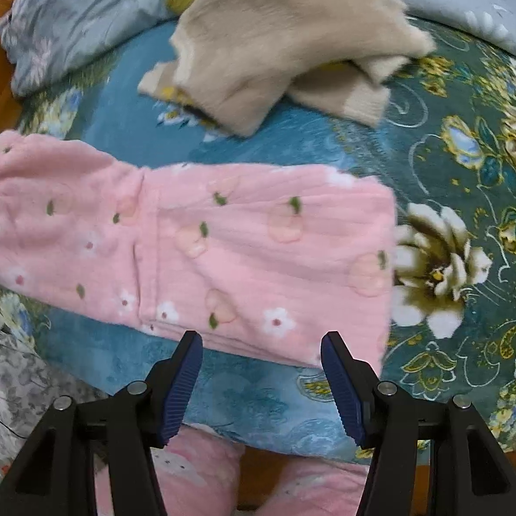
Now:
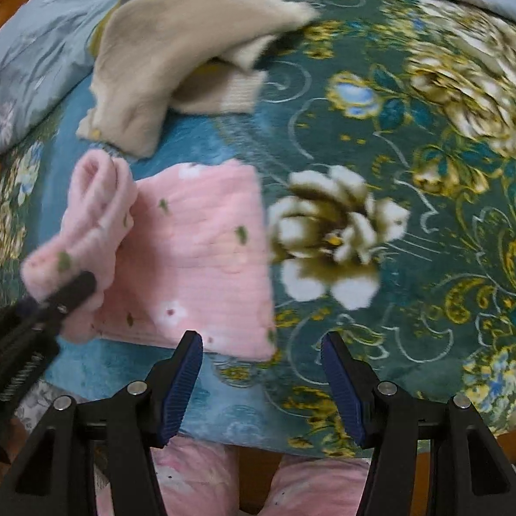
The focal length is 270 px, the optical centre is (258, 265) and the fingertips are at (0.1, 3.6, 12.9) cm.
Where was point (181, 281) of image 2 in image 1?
[299, 292]
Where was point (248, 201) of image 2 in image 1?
[389, 224]
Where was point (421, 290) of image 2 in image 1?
[488, 329]
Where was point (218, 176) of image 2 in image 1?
[369, 193]
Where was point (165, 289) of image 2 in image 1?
[273, 297]
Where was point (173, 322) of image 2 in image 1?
[279, 334]
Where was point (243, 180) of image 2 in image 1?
[389, 202]
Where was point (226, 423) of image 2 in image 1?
[300, 435]
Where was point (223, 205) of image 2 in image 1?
[369, 224]
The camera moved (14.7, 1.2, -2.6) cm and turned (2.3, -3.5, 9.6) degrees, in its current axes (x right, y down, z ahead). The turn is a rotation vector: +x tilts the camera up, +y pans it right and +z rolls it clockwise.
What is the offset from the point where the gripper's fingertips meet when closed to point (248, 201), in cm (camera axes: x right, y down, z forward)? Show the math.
Match in image 1: (389, 224)
Lens distortion: too large to triangulate
Depth: about 25.8 cm
Right of the camera: about -1.0 cm
Down from the camera: about -6.3 cm
Offset = (right, down, depth) - fingertips = (-1.0, -6.3, 25.8) - (0.1, 3.6, 12.9) = (-1.1, -9.9, 12.9) cm
Is that point where the fingertips would close? no
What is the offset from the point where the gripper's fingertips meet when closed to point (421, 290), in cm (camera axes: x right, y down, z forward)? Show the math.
Match in image 1: (488, 329)
Lens distortion: too large to triangulate
Depth: about 25.1 cm
Right of the camera: about 17.5 cm
Down from the camera: about 2.7 cm
Offset = (right, down, depth) - fingertips = (17.5, 2.7, 25.1) - (0.1, 3.6, 12.9) = (17.4, -0.9, 12.2) cm
Is that point where the fingertips would close? no
